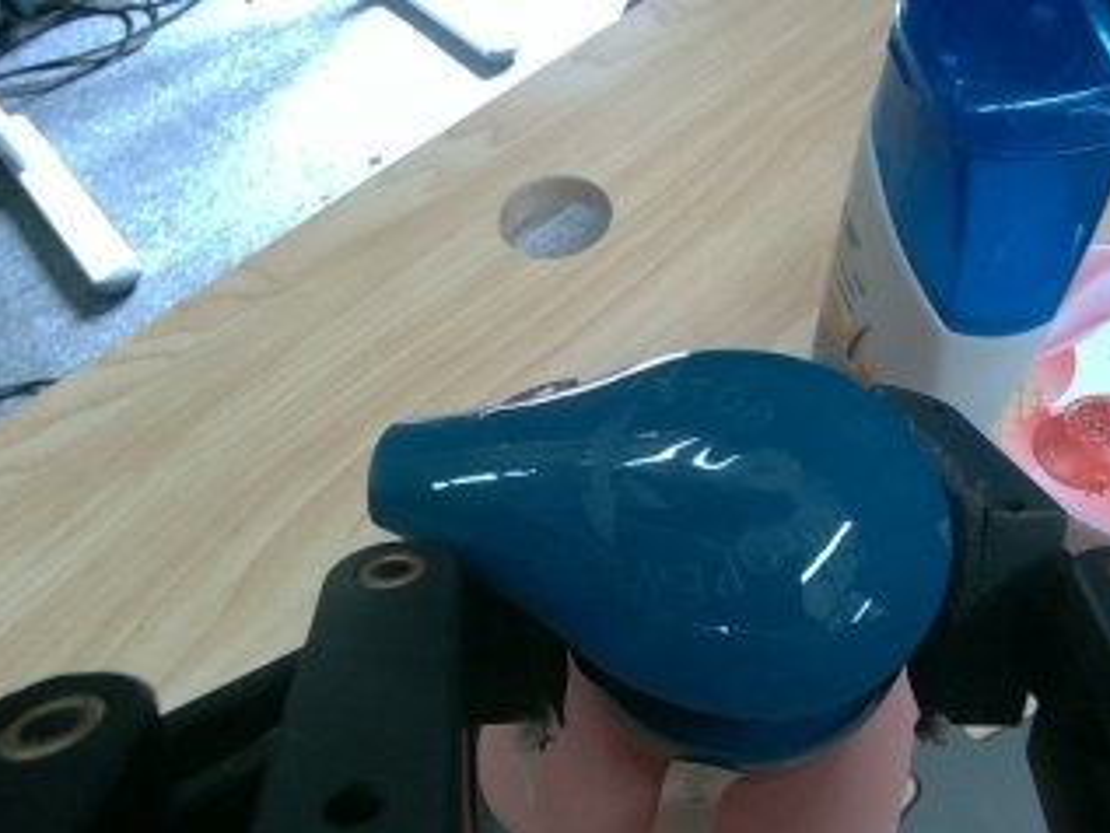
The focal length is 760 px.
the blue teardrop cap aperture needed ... 45 millimeters.
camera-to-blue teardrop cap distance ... 73 millimeters.
